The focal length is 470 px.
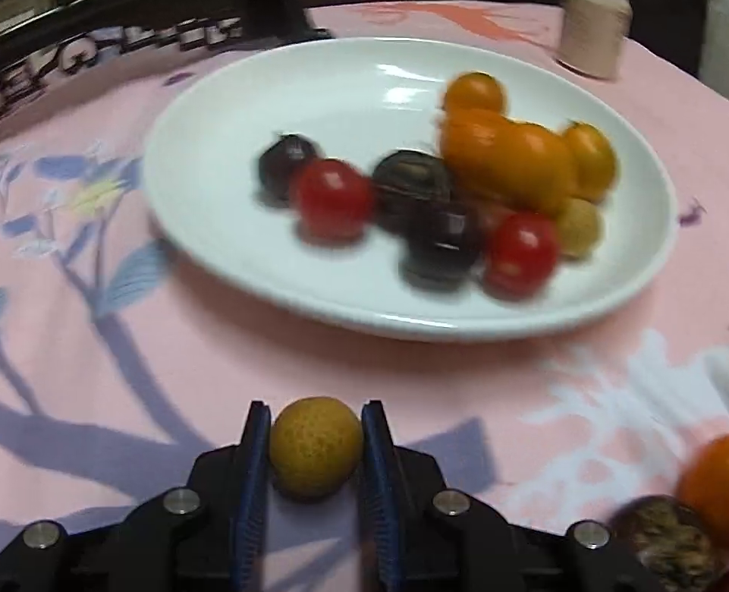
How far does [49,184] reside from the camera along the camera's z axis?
22.7 cm

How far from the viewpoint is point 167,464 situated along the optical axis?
0.423 ft

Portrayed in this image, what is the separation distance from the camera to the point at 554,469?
13.2 centimetres

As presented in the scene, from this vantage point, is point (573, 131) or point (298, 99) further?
point (298, 99)

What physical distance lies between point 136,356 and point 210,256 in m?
0.05

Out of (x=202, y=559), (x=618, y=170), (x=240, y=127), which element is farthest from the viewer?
(x=240, y=127)

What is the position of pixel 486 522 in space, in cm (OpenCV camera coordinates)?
(2.3, 4.1, 7.6)

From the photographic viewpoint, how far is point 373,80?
0.29 m

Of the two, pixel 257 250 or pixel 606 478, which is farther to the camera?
pixel 257 250

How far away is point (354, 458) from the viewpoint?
0.372ft

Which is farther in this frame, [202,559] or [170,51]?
[170,51]

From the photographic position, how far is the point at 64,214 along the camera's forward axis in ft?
0.69

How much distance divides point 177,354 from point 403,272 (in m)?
0.09

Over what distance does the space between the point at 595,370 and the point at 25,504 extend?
0.21 meters

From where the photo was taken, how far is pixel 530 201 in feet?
0.53

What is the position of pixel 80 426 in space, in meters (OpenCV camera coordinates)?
(-0.096, 0.046, 0.134)

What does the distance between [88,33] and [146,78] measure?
0.07 m

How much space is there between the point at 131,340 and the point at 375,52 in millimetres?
247

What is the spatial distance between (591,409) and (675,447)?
0.04 m

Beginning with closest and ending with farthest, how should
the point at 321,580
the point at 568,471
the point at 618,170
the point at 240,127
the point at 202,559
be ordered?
the point at 202,559
the point at 321,580
the point at 568,471
the point at 618,170
the point at 240,127

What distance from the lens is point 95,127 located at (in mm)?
279

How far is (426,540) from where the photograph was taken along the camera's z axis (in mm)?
75

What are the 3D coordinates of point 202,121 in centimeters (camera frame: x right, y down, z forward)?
(-8.5, -9.3, 22.5)
